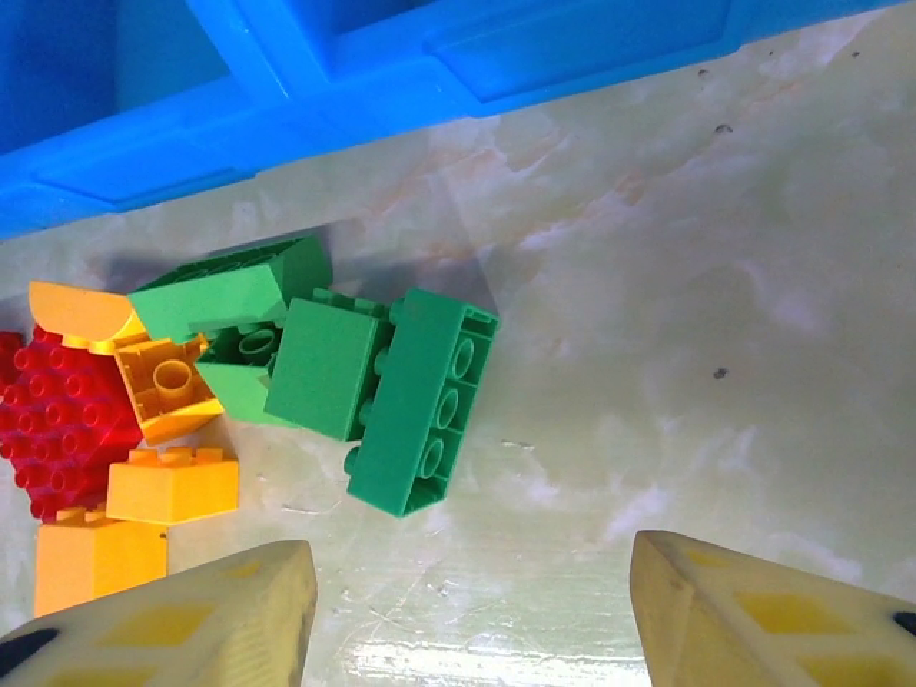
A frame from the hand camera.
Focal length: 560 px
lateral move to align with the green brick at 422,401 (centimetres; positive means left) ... 1.3
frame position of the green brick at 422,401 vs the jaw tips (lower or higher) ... higher
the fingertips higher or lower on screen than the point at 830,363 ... lower
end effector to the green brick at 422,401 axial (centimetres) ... 6.6
